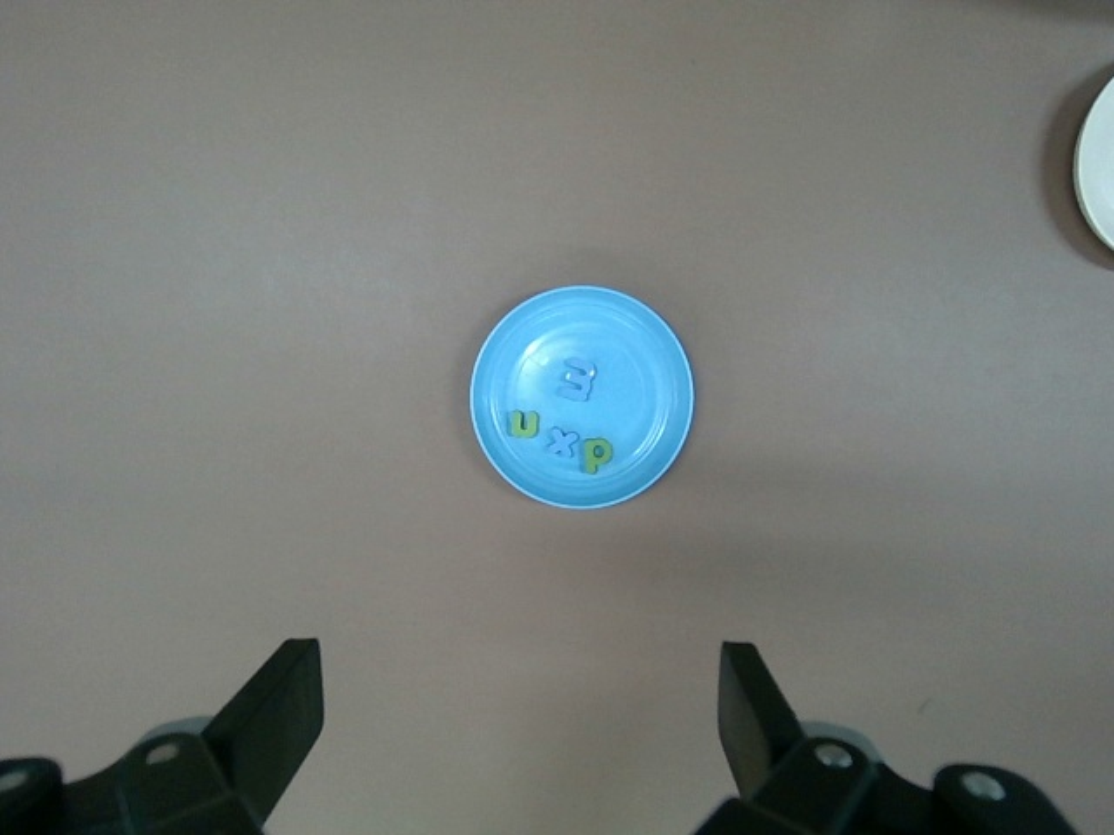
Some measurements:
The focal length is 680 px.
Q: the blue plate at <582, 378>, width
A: 0.198 meters
